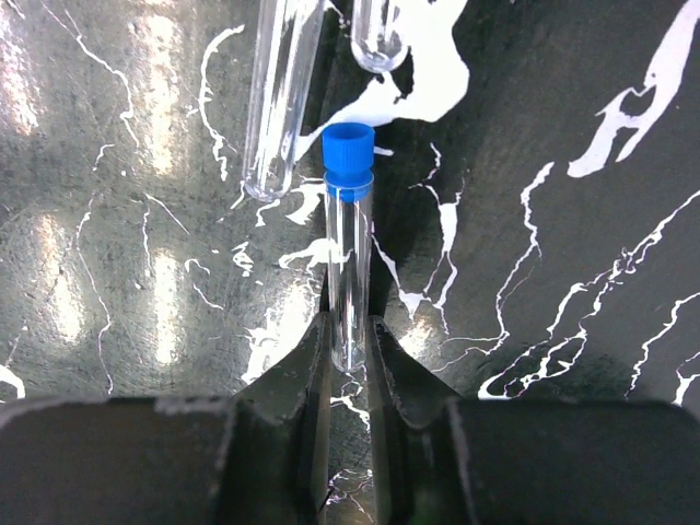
the surface at (303, 256) or the surface at (341, 179) farther away: The surface at (303, 256).
the surface at (615, 394) ↔ the surface at (82, 128) distance: 20.0 centimetres.
farther one between the surface at (82, 128) and the surface at (513, 349): The surface at (513, 349).
d(the surface at (513, 349), the surface at (341, 179)): 9.2 centimetres.
direct distance the surface at (26, 168)–the surface at (322, 208): 8.7 centimetres.
the surface at (322, 208) z distance from camera: 12.4 centimetres.
the surface at (26, 168) depth: 12.4 centimetres.
